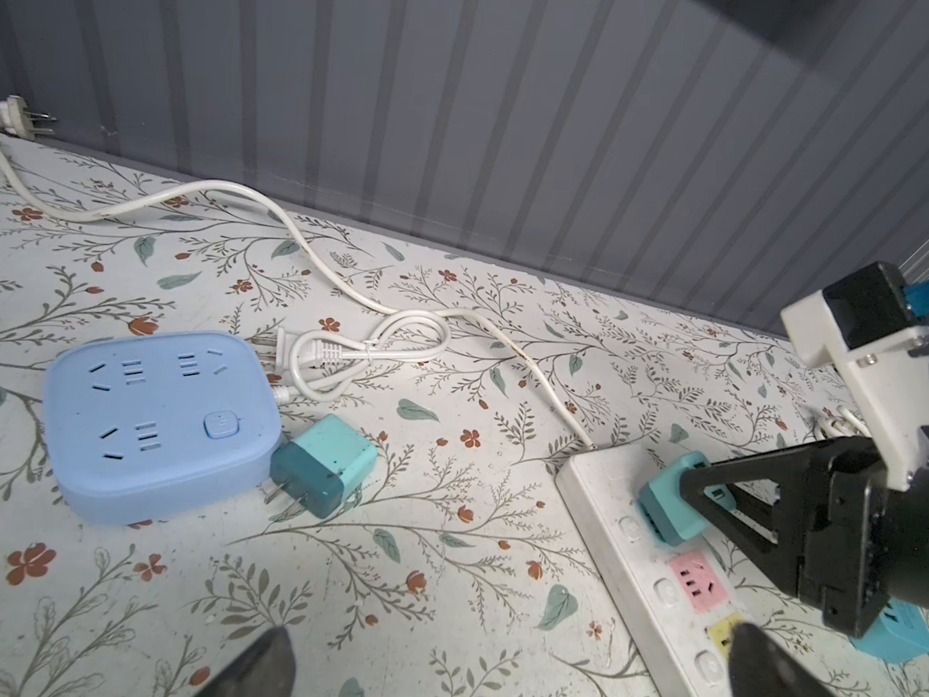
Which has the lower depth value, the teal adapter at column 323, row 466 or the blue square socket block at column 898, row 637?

The teal adapter sits closer.

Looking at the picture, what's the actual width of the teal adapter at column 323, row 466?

The teal adapter at column 323, row 466: about 2in.

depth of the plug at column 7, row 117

Somewhere near 15in.

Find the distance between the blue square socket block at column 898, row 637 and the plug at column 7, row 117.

They're about 31in apart.

